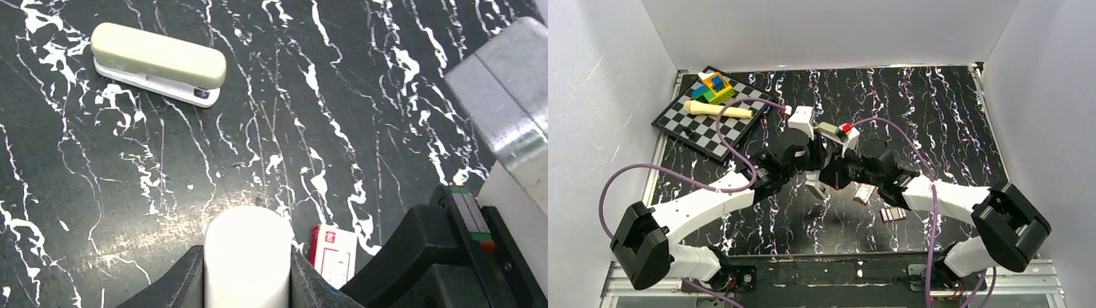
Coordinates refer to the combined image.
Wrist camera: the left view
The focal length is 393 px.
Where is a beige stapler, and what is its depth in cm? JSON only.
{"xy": [158, 64], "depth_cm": 29.8}
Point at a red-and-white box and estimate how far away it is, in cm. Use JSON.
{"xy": [335, 254], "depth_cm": 34.8}
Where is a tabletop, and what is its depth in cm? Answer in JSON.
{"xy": [41, 220], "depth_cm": 29.2}
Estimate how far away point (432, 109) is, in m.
0.433
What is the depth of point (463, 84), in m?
0.097
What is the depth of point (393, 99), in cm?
41.9
